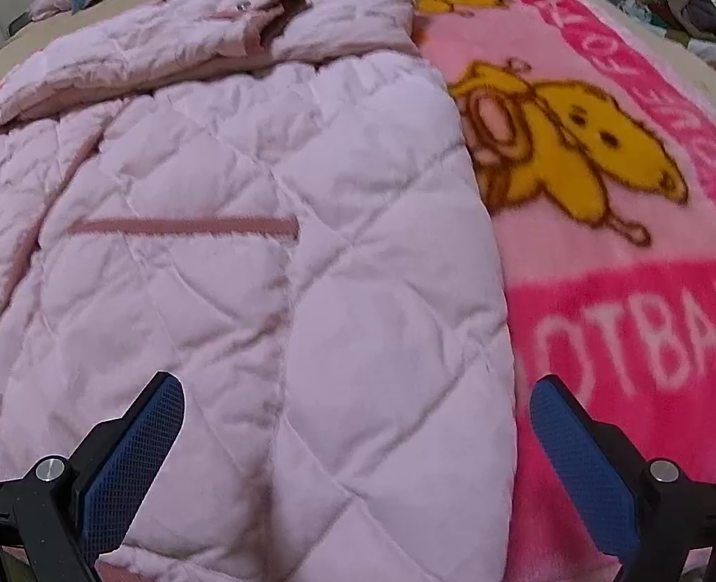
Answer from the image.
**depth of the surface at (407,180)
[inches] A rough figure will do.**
approximately 9 inches

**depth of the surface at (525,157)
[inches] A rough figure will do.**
approximately 10 inches

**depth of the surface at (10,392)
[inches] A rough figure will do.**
approximately 7 inches

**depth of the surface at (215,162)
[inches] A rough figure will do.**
approximately 10 inches

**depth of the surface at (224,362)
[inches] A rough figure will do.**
approximately 7 inches

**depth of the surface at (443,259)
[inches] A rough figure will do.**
approximately 8 inches

